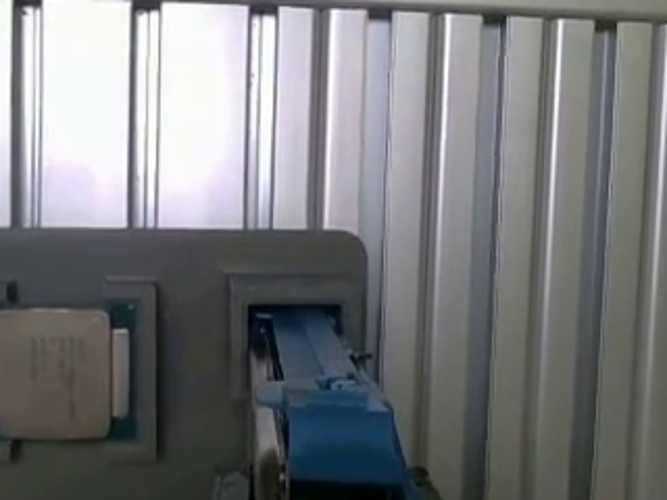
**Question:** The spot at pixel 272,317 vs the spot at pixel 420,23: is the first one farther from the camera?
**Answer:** no

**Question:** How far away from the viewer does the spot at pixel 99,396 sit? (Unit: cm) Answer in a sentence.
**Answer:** The z-distance from the camera to the spot at pixel 99,396 is 25.7 cm.

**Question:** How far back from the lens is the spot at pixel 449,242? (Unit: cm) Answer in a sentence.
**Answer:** Relative to the camera, the spot at pixel 449,242 sits at a depth of 29.2 cm.

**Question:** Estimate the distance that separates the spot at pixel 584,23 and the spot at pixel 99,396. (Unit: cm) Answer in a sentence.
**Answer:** The spot at pixel 584,23 and the spot at pixel 99,396 sit about 20.8 cm from each other.

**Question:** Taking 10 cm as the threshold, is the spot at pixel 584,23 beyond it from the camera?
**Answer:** yes

